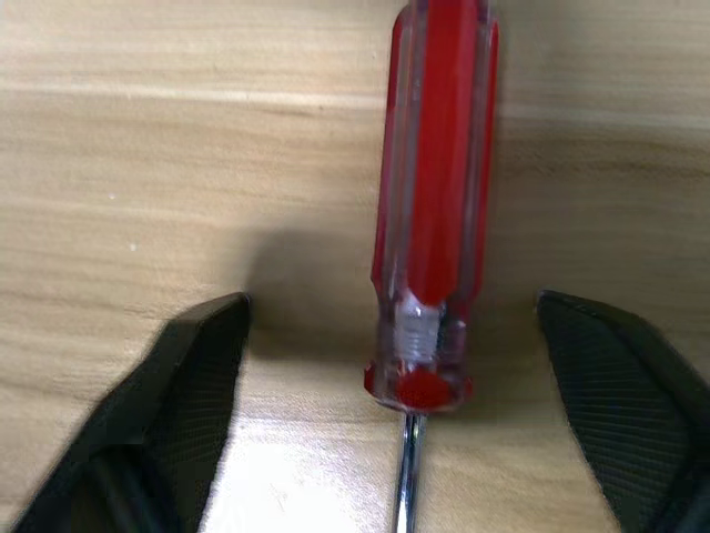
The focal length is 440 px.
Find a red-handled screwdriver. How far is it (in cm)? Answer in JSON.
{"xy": [434, 210], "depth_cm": 8.6}
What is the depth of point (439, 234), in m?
0.086
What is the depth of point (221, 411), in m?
0.082
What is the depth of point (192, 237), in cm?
10.7
